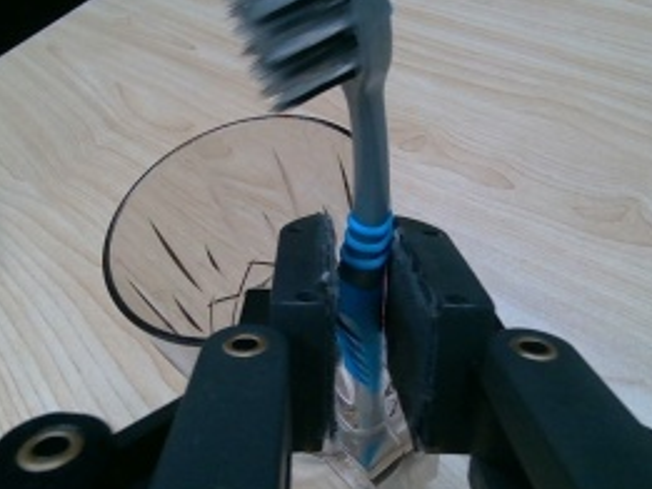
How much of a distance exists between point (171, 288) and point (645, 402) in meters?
0.164

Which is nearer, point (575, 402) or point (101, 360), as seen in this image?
point (575, 402)

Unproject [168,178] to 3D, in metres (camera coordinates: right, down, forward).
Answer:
(-0.047, -0.020, 0.161)

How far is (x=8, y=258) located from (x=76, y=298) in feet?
0.209

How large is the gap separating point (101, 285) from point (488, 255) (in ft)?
0.621

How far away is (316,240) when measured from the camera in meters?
0.097

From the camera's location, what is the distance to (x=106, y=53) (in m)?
0.423

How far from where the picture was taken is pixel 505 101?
0.966ft

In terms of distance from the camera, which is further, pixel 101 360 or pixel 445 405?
pixel 101 360

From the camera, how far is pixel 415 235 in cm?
9.9

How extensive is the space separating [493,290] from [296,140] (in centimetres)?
11.1

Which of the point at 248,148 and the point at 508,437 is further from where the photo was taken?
the point at 248,148

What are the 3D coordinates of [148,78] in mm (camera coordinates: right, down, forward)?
(-128, -120, 387)

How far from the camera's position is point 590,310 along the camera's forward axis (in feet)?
0.693

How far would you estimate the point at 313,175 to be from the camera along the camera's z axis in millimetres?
173

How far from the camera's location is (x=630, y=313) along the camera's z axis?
0.680 feet

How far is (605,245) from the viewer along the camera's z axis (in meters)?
0.228
